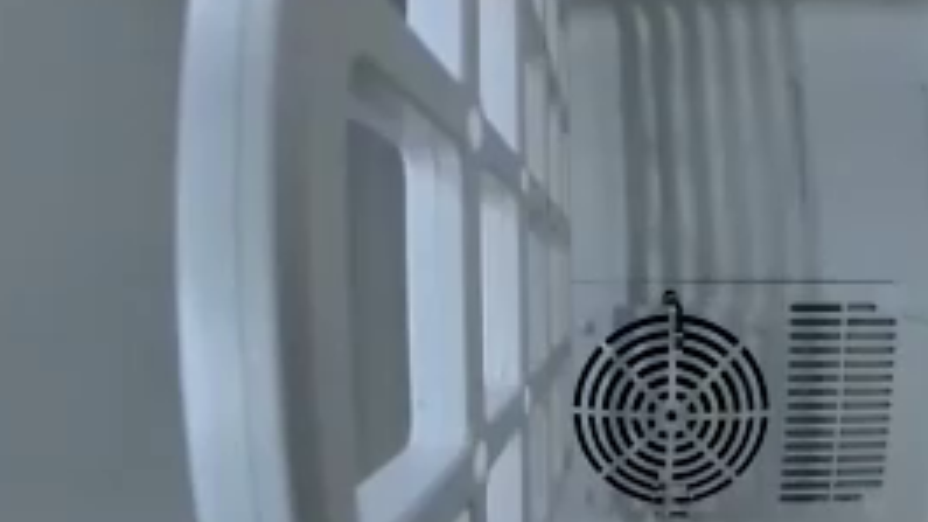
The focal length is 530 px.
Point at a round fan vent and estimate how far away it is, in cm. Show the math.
Pixel: (677, 401)
Edges: (602, 479), (740, 341)
Size in the image = √((740 - 602)² + (479 - 341)²) = 195 px
Physical size ≈ 7.8 cm
Depth = focal length · physical size / size in the image = 530 · 7.8 / 195 = 21.2 cm
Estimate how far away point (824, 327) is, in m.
0.195
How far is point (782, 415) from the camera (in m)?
0.199
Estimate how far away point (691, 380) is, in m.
0.199
